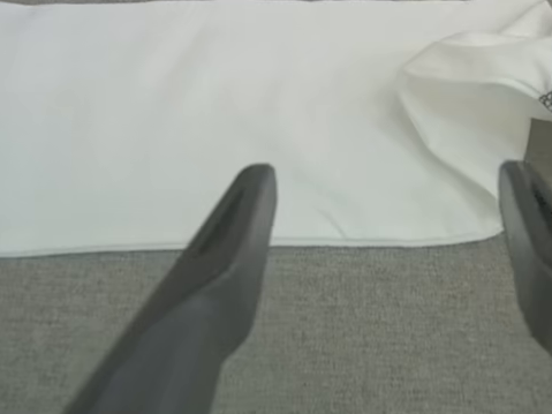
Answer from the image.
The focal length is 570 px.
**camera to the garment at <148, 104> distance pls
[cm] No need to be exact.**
22 cm

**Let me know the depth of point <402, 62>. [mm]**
238 mm

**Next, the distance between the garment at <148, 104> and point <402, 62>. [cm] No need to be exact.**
11 cm

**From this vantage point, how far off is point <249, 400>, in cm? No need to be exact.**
18 cm

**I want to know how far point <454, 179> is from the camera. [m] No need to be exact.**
0.22 m

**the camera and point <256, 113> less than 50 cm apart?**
Yes

